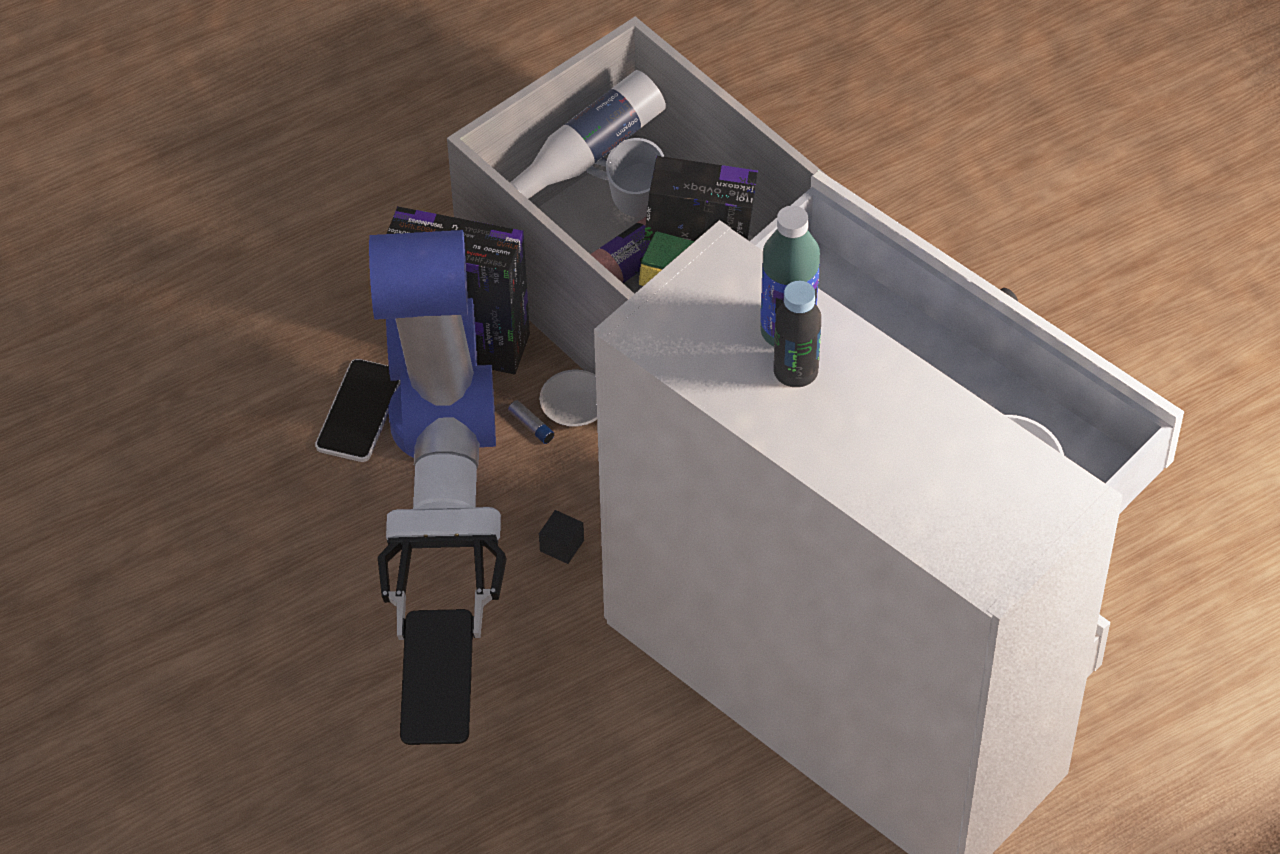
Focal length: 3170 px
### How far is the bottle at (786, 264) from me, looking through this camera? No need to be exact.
That's 3.1 m.

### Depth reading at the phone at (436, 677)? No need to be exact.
The camera is 3.4 m from the phone at (436, 677).

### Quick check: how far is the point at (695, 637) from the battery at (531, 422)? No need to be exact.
Straight line: 0.4 m.

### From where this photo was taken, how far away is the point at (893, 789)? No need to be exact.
About 3.4 m from the camera.

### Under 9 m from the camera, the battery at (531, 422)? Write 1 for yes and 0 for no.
1

